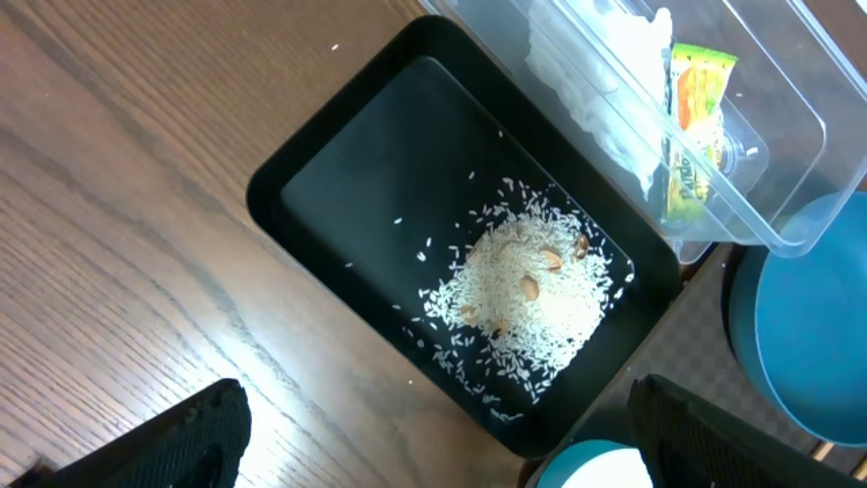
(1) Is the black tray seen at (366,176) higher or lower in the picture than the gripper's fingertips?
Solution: Higher.
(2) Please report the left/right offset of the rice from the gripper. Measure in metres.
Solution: Right by 0.066 m.
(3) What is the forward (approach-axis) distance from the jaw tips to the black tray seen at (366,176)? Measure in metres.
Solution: 0.239 m.
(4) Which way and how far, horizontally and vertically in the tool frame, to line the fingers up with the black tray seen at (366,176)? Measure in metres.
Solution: Left by 0.051 m / down by 0.024 m.
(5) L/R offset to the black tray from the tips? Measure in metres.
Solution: Left by 0.051 m.
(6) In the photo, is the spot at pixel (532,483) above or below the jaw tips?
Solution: Below.
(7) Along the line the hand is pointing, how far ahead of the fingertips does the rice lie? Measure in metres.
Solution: 0.219 m.
